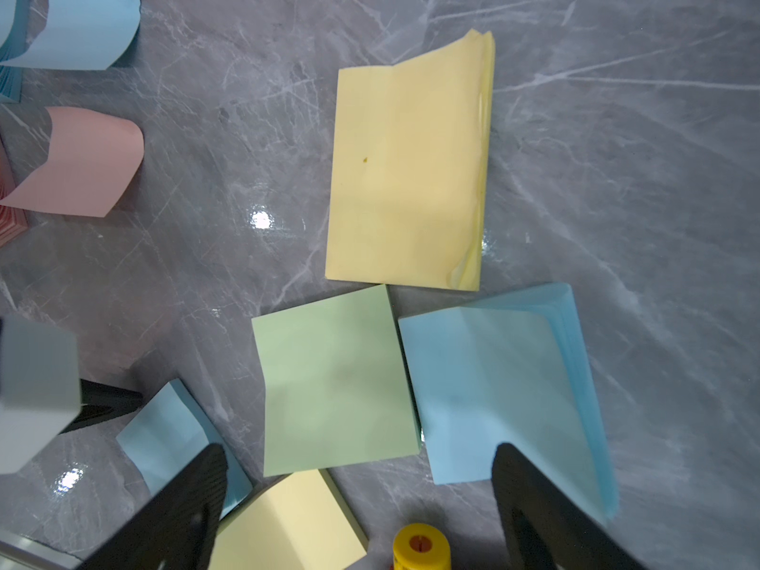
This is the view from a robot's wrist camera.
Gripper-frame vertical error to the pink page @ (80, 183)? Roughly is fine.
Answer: up 5 centimetres
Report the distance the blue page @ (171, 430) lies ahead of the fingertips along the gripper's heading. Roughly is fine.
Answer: approximately 7 centimetres
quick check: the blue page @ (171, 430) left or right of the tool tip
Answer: left
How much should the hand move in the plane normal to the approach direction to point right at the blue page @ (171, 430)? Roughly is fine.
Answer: left 11 centimetres / down 7 centimetres
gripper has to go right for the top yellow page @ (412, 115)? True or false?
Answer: true
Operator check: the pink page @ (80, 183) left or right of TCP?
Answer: left
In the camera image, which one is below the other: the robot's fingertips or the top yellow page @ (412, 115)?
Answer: the robot's fingertips
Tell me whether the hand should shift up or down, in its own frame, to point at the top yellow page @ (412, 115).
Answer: up
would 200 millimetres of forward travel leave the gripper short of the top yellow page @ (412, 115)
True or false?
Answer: false
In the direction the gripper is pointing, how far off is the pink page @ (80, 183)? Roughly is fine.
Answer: approximately 15 centimetres
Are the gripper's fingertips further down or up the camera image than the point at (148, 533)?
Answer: up
